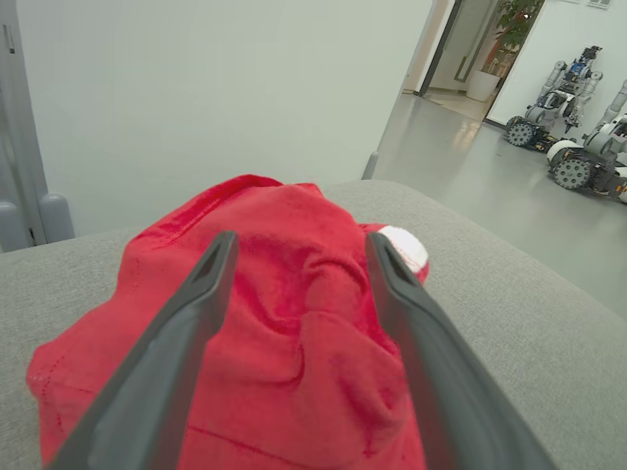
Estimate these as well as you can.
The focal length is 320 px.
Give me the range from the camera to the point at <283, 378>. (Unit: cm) 10.1cm.
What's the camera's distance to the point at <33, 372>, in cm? 12.7cm.
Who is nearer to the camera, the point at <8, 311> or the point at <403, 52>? The point at <8, 311>.
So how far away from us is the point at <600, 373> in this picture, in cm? 32.8cm.
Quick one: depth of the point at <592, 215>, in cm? 216.1cm.
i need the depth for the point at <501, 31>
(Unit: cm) 393.8cm.
